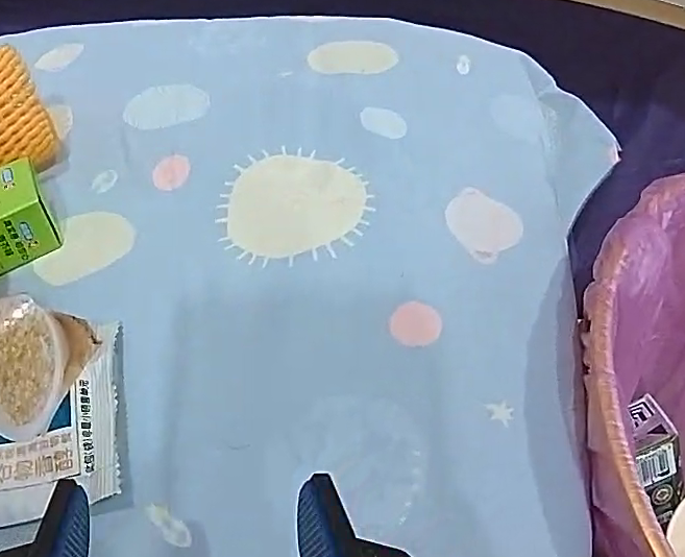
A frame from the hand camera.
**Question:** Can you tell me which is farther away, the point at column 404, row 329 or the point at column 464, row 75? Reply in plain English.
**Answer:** The point at column 464, row 75 is farther.

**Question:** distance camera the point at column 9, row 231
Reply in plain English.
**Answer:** Approximately 0.244 m.

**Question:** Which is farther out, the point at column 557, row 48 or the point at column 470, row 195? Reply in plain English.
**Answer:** The more distant is the point at column 557, row 48.

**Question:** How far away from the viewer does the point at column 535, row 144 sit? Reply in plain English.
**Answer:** Depth: 0.325 m.

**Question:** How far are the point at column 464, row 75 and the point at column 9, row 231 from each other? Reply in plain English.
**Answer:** Close to 0.256 m.

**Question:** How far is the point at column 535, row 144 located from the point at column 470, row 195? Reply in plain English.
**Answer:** That's roughly 0.066 m.

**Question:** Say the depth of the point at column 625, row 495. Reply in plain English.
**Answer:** 0.166 m.

